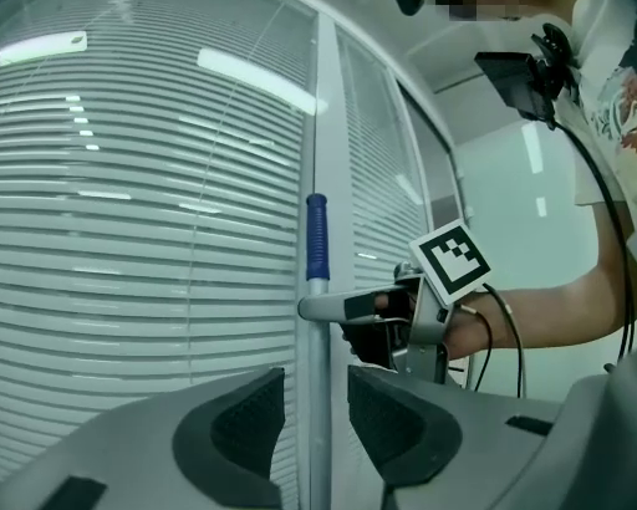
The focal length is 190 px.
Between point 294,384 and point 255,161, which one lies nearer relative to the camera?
point 294,384

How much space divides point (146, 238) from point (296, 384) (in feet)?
0.89

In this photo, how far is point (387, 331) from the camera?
0.16 metres

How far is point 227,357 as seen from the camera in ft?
0.62

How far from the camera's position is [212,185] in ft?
0.72

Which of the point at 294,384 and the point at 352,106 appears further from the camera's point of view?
the point at 352,106

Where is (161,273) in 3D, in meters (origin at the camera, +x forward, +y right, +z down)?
(0.168, -0.171, 0.016)

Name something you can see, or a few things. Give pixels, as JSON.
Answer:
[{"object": "pole", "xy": [314, 454]}]

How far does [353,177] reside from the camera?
0.39 m

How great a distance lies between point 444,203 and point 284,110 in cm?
165.8

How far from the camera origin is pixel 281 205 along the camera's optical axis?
277 millimetres

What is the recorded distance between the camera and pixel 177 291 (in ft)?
0.57

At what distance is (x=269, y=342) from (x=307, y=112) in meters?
0.43

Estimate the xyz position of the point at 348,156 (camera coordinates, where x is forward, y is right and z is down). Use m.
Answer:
(0.382, 0.065, -0.214)

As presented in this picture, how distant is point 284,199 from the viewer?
0.28m

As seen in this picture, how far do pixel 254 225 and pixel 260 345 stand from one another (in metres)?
0.16

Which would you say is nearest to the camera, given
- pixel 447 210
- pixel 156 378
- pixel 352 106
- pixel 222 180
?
pixel 156 378

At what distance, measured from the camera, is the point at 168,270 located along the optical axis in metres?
0.17
